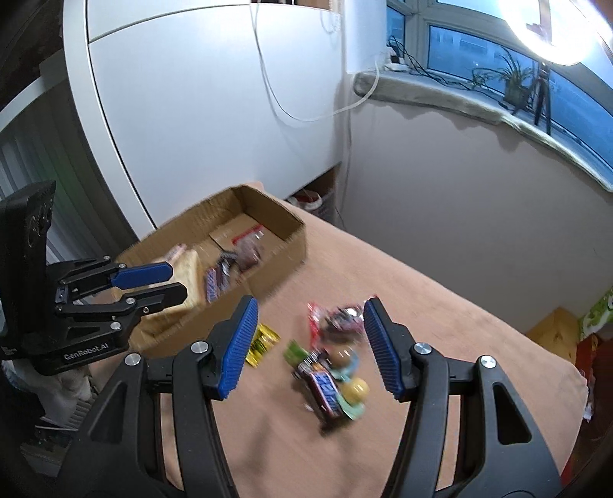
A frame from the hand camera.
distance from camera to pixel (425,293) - 28.6 cm
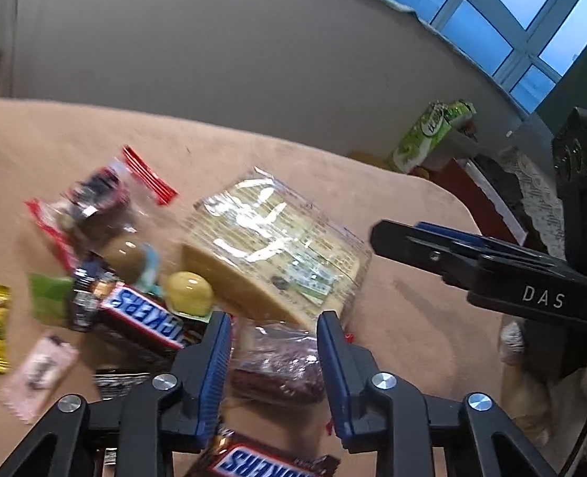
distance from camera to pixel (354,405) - 7.3 cm
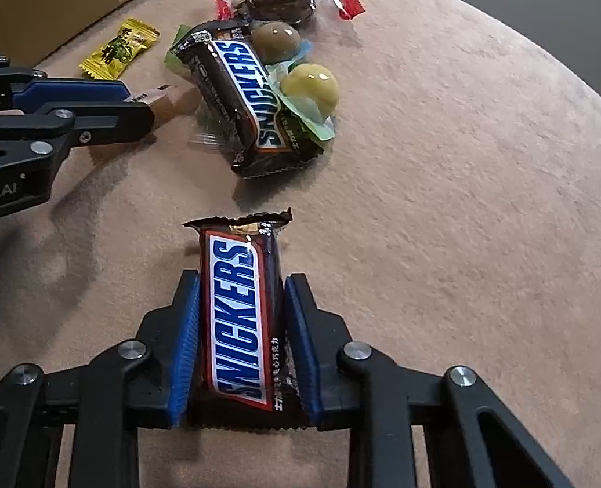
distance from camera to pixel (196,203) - 14.4 cm
